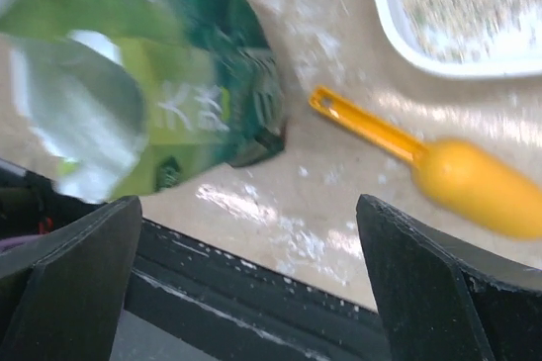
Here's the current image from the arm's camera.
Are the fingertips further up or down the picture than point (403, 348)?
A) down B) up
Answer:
B
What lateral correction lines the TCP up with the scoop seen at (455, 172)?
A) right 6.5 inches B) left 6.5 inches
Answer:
A
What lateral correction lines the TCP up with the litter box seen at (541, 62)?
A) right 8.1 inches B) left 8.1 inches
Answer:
A
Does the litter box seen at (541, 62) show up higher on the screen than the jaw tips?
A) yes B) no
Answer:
A
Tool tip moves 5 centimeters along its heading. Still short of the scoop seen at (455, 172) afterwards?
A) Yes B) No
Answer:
A
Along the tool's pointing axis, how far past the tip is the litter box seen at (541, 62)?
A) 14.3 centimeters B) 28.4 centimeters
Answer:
A
